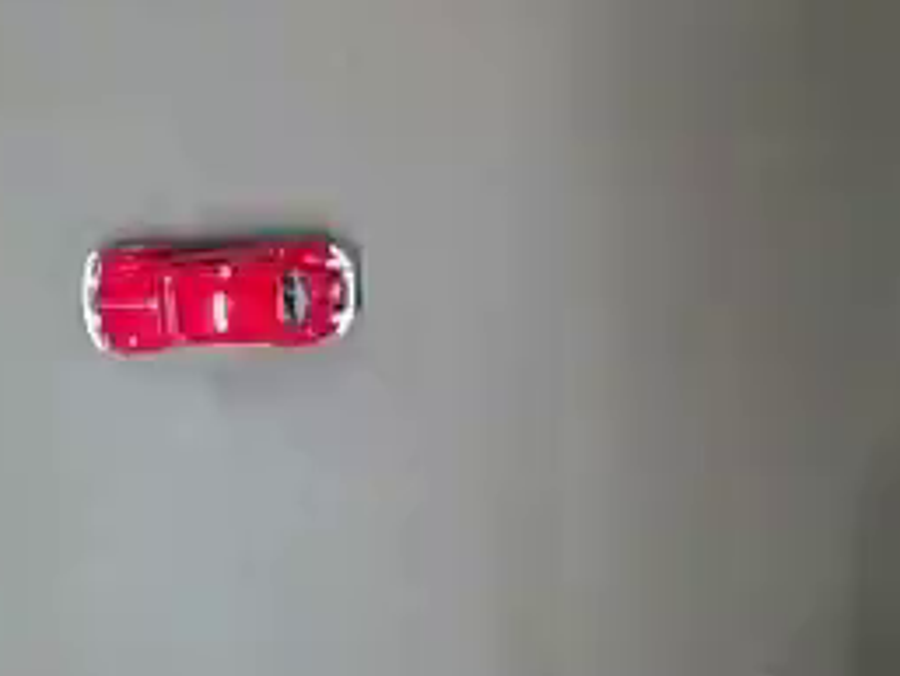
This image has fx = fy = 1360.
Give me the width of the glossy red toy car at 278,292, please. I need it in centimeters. approx. 4.3 cm
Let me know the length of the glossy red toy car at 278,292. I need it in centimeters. approx. 11.6 cm
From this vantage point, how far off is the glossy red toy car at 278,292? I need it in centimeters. approx. 57.8 cm
